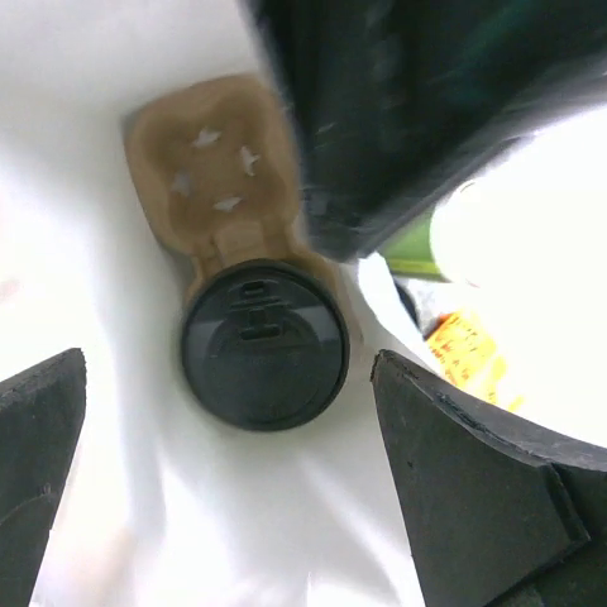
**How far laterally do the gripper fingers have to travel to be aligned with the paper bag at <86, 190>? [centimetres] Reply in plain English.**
The TCP must translate sideways to align with the paper bag at <86, 190>, by 11 cm to the left.

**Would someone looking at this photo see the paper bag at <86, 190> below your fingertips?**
No.

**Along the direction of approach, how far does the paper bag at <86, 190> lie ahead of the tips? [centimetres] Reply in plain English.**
The fingertips would come level with the paper bag at <86, 190> after a forward move of 20 cm.

